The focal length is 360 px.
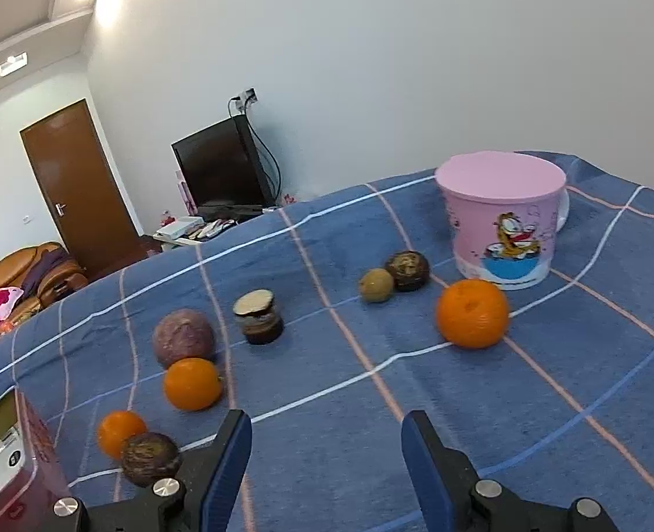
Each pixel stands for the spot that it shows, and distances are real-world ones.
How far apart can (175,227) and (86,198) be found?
2371 millimetres

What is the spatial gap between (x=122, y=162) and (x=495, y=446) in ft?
13.666

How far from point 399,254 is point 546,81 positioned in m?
0.805

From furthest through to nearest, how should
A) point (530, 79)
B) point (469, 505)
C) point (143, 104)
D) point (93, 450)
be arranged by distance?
point (143, 104) > point (530, 79) > point (93, 450) > point (469, 505)

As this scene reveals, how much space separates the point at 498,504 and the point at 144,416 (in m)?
0.247

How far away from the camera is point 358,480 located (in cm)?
14.5

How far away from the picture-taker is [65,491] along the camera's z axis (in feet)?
0.522

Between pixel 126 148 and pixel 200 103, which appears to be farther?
pixel 126 148

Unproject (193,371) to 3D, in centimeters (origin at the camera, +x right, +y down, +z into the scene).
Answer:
(-8.8, 6.7, 21.4)

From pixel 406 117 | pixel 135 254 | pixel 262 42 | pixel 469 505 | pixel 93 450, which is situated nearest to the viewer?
pixel 469 505

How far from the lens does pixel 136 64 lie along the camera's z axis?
213.8 cm

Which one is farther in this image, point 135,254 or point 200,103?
point 135,254

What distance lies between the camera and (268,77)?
4.539ft

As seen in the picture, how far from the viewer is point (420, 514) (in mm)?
121

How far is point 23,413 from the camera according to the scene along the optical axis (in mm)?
192

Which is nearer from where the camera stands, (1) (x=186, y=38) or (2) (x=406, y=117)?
(2) (x=406, y=117)

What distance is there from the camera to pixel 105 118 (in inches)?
125.37

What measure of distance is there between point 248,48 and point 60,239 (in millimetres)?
3338

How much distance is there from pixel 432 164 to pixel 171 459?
110.3cm

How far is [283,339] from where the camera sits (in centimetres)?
26.7

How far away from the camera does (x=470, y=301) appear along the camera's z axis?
7.88 inches

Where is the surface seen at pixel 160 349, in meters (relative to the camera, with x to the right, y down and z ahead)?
(-0.122, 0.057, 0.235)

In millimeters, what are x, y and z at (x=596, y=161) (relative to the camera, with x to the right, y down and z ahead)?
(680, -303, 698)
